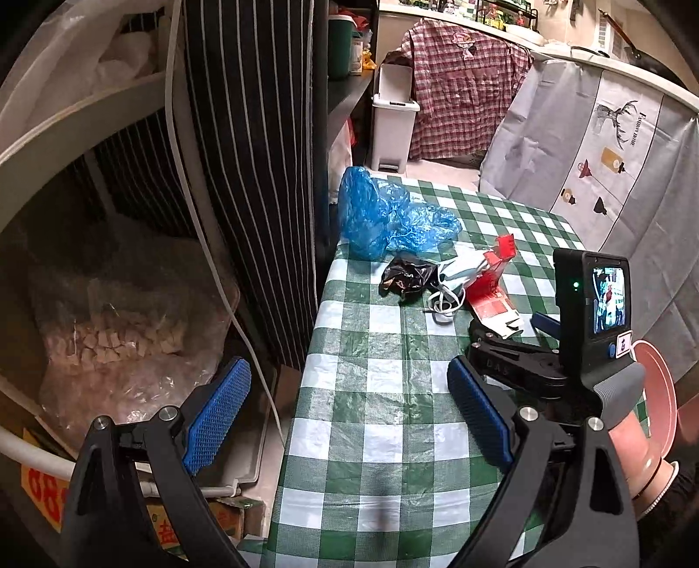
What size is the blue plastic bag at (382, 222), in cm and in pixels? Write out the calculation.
Actual size ≈ 12.4 cm
Endpoints: (338, 201), (434, 247)
Apparent size = √((434 − 338)² + (247 − 201)²) = 106 px
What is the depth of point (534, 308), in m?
0.267
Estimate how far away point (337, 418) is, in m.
0.189
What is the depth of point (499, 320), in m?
0.243
